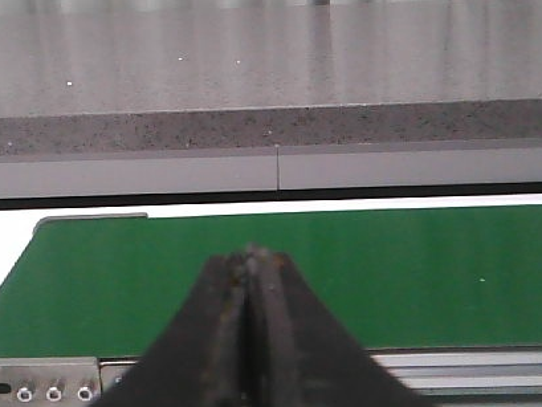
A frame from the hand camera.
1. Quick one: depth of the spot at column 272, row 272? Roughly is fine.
11 cm
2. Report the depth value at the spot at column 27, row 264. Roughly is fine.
40 cm
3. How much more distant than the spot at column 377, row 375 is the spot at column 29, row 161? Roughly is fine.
54 cm
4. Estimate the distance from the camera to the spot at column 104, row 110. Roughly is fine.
60 cm
